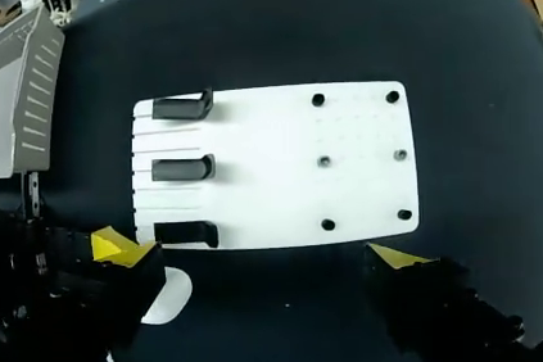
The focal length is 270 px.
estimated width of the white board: 0.159 m
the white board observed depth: 0.264 m
